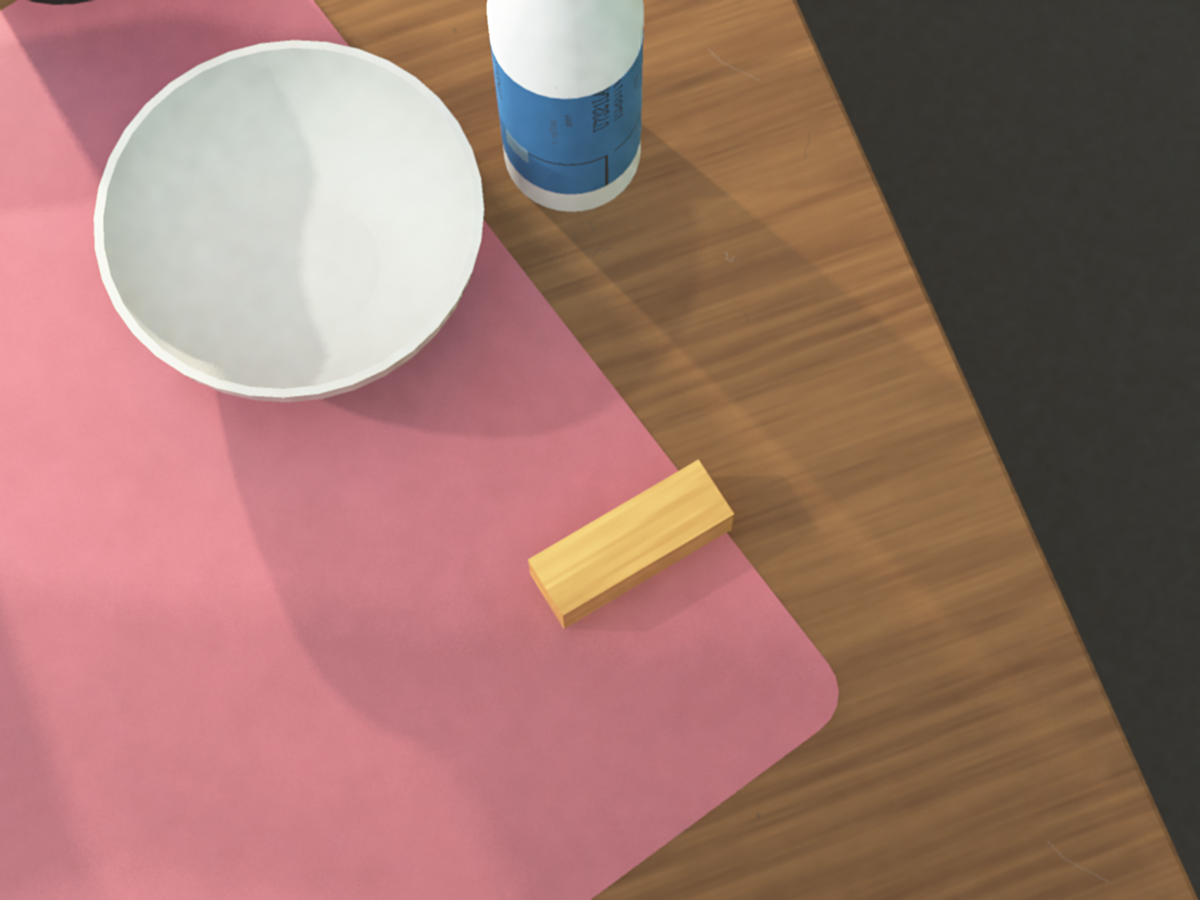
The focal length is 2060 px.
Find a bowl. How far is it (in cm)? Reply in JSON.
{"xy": [289, 220], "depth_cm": 76.5}
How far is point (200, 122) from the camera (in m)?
0.748
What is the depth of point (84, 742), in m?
0.709
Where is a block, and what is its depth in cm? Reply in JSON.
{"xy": [631, 543], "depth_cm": 70.9}
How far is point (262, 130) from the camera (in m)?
0.760
